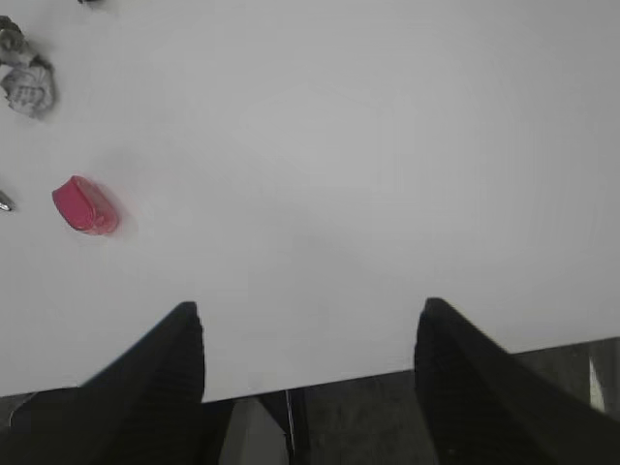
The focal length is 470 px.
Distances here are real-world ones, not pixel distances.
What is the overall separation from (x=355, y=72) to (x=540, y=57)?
5.17 inches

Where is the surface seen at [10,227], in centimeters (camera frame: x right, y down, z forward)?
(-20.4, 0.9, 32.5)

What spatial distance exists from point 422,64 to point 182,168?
0.184 m

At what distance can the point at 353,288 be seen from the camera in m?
0.328

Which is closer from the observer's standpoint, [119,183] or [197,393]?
[197,393]

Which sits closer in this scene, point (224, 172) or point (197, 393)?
point (197, 393)

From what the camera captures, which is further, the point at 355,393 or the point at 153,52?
the point at 355,393

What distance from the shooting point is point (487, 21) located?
34.0 cm

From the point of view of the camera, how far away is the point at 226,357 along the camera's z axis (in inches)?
12.76

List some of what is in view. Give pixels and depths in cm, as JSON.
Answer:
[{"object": "pink sharpener", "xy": [85, 203], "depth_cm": 29.2}]

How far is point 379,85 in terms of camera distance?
336mm

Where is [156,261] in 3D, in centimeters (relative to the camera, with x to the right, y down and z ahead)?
(-10.6, 3.2, 32.6)

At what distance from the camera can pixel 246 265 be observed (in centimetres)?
32.7

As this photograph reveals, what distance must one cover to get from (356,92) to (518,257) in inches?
6.34

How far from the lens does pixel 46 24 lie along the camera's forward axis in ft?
1.098

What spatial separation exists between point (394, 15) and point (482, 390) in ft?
1.023

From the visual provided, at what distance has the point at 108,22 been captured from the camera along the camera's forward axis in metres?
0.336

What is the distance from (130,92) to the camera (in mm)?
332
